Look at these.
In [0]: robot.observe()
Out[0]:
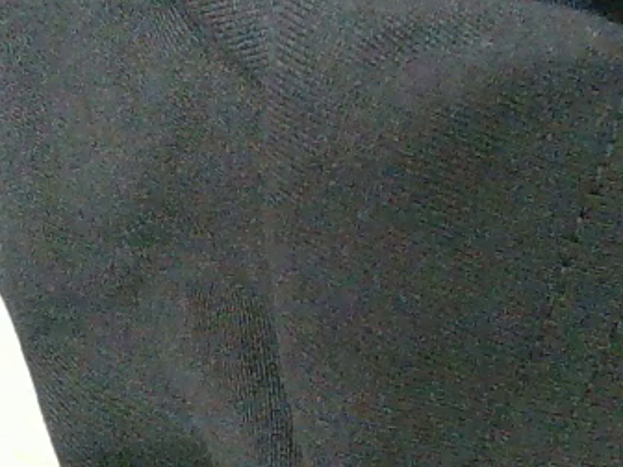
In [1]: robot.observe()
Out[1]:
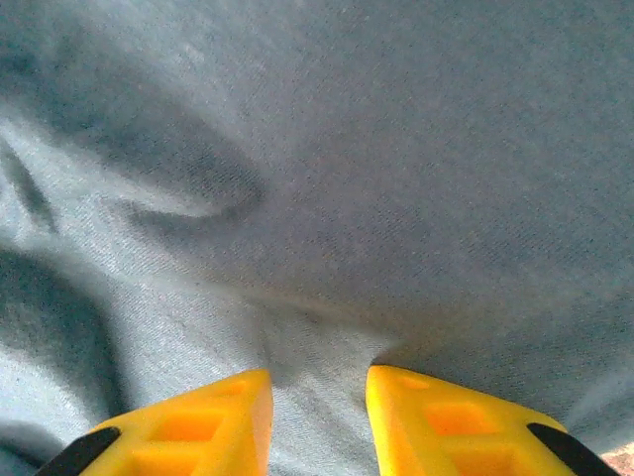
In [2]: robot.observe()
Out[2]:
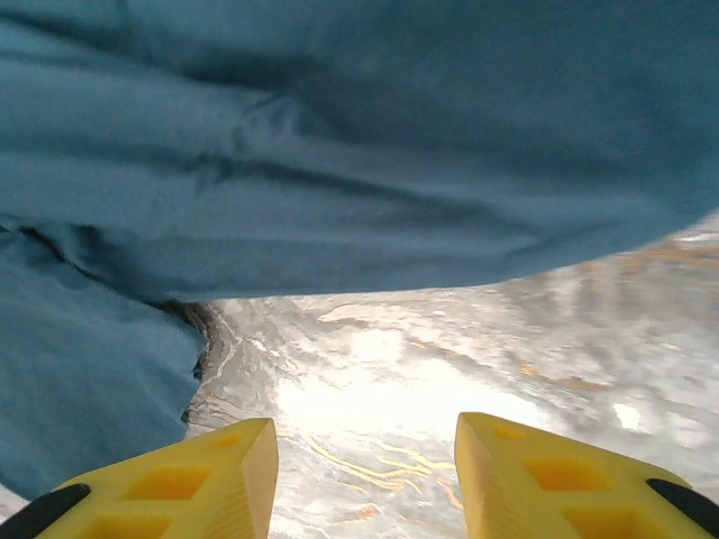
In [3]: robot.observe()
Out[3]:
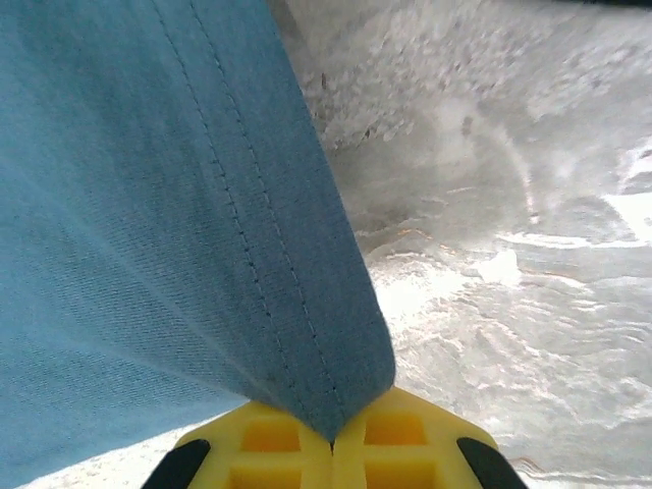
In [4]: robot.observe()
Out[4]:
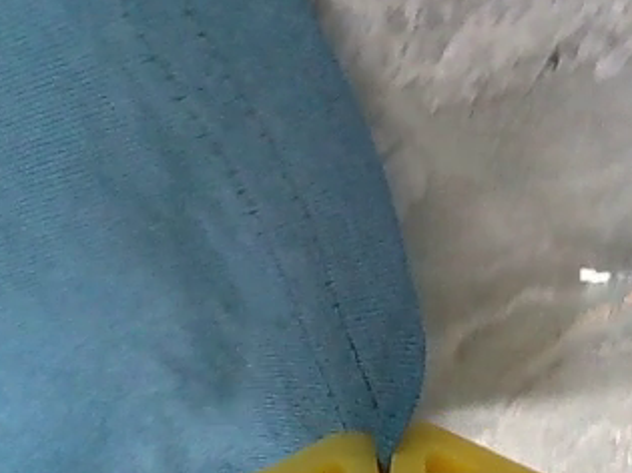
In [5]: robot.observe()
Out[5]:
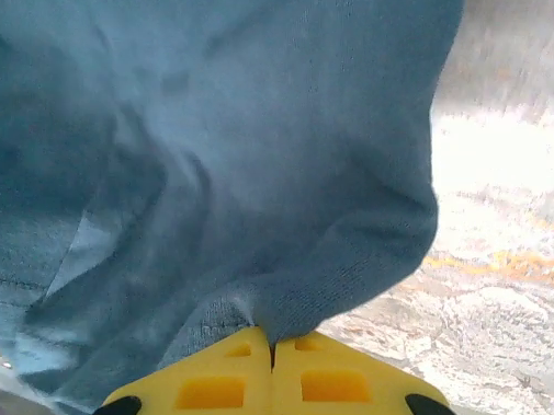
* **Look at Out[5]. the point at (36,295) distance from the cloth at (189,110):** 0.091 metres
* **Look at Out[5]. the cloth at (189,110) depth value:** 0.155 metres
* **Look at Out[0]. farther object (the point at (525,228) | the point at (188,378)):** the point at (188,378)
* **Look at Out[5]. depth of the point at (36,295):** 0.160 metres
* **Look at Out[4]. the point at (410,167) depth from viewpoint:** 0.089 metres
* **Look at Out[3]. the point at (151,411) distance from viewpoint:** 0.131 metres
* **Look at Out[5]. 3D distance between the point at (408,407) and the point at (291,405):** 0.016 metres
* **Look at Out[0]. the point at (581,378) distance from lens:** 0.072 metres
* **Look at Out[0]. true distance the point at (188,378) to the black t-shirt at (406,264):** 0.041 metres
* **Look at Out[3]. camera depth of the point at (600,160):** 0.108 metres
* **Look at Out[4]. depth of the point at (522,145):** 0.085 metres
